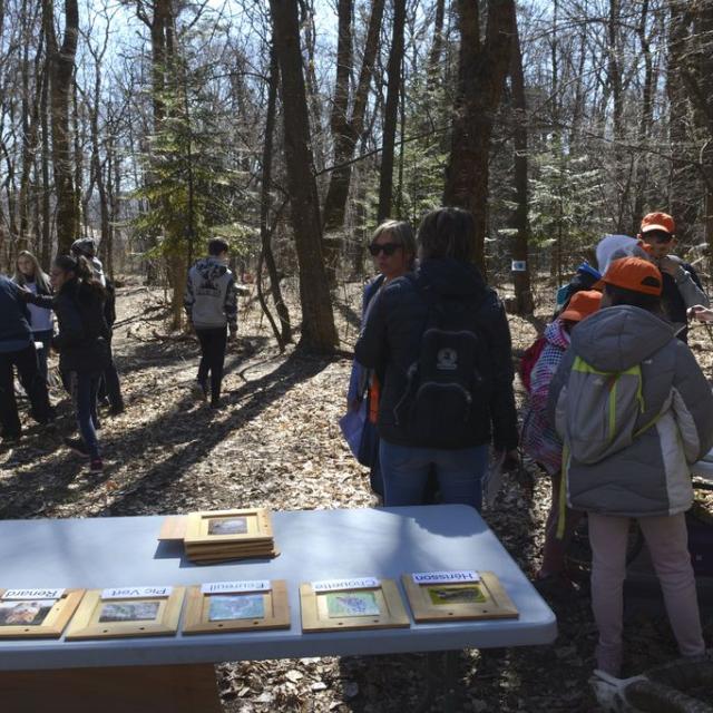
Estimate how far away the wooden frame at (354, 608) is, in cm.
212.3
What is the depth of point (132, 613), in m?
2.07
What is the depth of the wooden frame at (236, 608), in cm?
210.4
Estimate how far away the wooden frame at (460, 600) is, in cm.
216.8
